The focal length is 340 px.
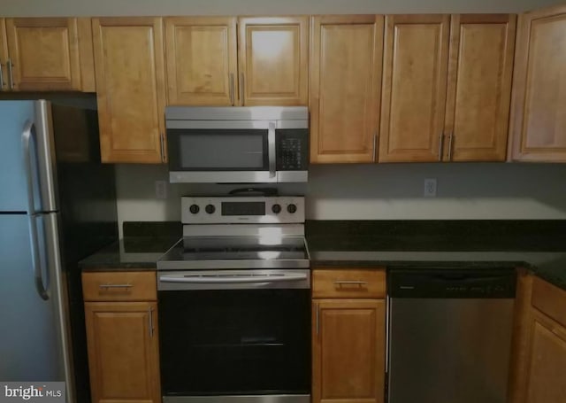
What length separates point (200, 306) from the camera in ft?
5.72

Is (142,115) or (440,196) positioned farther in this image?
(440,196)

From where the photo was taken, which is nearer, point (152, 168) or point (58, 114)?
point (58, 114)

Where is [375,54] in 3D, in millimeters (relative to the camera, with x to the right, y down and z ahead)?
(490, -778, 1811)

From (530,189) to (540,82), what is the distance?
751mm

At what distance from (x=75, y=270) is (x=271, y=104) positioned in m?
1.32

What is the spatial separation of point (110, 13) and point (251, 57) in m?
0.99

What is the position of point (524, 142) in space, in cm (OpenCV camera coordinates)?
(128, -31, 181)

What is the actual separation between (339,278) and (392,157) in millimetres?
734

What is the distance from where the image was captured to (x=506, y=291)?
65.3 inches

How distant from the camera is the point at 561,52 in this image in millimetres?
1669

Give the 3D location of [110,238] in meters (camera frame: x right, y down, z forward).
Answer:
(-1.07, 0.23, 2.11)

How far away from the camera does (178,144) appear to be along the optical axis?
1.82 metres

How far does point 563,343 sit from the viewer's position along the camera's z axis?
1401 millimetres

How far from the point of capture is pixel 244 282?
1691mm

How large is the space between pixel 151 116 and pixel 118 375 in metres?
1.37

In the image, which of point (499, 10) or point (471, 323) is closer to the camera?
point (471, 323)

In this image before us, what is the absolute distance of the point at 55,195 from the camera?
1.57 metres

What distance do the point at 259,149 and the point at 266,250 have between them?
55cm

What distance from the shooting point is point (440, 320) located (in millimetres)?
1692

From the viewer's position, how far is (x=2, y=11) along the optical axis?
6.82 feet
